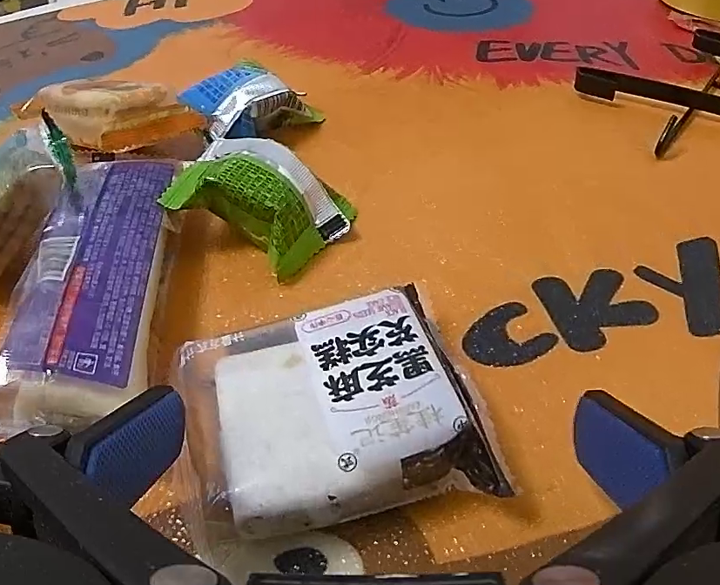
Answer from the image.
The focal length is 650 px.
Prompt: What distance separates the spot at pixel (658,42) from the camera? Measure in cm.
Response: 34.2

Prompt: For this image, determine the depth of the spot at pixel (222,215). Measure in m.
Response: 0.221

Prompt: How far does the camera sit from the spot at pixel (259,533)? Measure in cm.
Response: 14.3

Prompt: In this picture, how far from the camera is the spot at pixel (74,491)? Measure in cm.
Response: 7.4

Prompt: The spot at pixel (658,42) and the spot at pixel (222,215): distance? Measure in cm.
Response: 28.5

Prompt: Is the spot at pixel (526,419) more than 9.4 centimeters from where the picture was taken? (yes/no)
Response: yes

